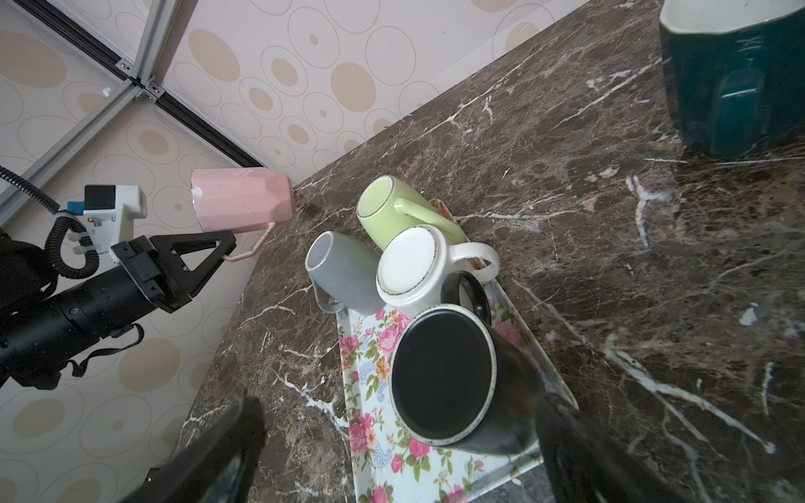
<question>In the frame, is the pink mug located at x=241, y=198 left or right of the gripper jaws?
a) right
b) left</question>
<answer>b) left</answer>
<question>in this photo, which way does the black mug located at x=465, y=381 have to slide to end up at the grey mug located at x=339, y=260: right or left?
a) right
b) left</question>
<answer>b) left</answer>
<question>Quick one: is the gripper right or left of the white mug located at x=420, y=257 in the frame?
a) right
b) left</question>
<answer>b) left</answer>
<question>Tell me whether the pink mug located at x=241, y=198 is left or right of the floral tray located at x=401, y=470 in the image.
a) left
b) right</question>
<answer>a) left</answer>
